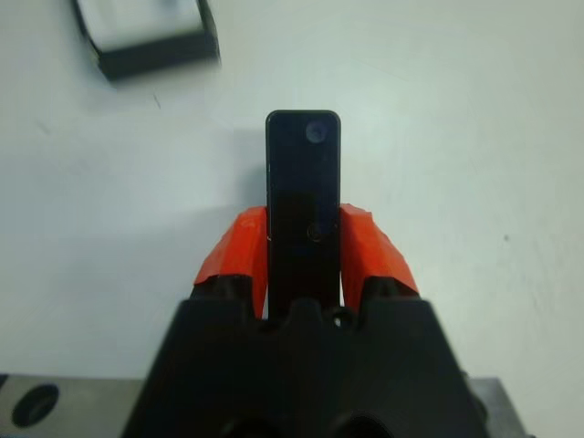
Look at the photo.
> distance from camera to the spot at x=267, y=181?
10.7 cm
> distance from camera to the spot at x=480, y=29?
15.2 cm
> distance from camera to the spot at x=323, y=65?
13.5 cm
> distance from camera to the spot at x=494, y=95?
15.2 cm
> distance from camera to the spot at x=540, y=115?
15.8 cm
